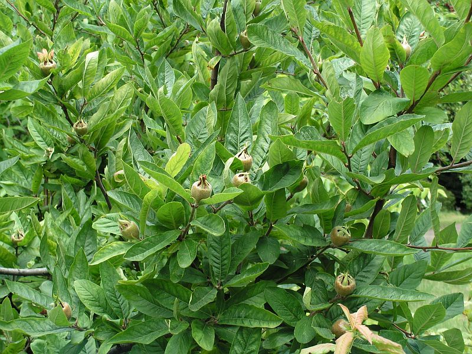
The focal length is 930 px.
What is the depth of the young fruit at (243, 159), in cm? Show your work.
Edge pixels: (240, 150), (250, 169)
Physical span ≈ 3.1 cm
Span in the image = √((250 − 240)² + (169 − 150)²) = 21 px
Distance from the camera = focal length × physical span ÷ span in the image = 930 × 3.1 ÷ 21 = 137.3 cm
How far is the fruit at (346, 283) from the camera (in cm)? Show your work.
Edge pixels: (344, 272), (344, 297)
Physical span ≈ 3.4 cm
Span in the image = 297 − 272 = 25 px
Distance from the camera = focal length × physical span ÷ span in the image = 930 × 3.4 ÷ 25 = 126.5 cm
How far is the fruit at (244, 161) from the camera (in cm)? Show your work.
Edge pixels: (240, 151), (250, 169)
Physical span ≈ 3.1 cm
Span in the image = √((250 − 240)² + (169 − 151)²) = 21 px
Distance from the camera = focal length × physical span ÷ span in the image = 930 × 3.1 ÷ 21 = 137.3 cm
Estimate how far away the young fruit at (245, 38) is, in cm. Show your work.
Edge pixels: (241, 32), (247, 48)
Physical span ≈ 3.6 cm
Span in the image = √((247 − 241)² + (48 − 32)²) = 17 px
Distance from the camera = focal length × physical span ÷ span in the image = 930 × 3.6 ÷ 17 = 196.9 cm
